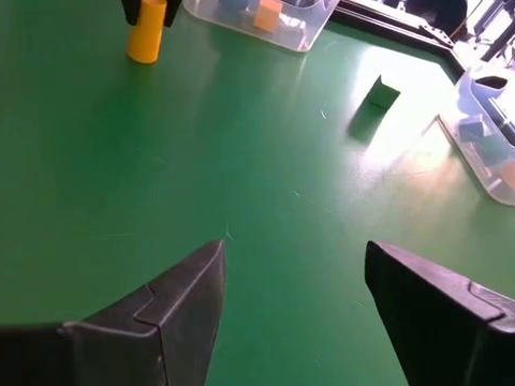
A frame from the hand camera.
> If this photo were rotated a full 360 degrees, would the yellow block at pixel (263, 19) end up to the right or left of the yellow cylinder at pixel (146, 33)?
Right
> Moving rightward in the image from the yellow cylinder at pixel (146, 33), is the gripper heading toward or away from the yellow block at pixel (263, 19)?
Toward
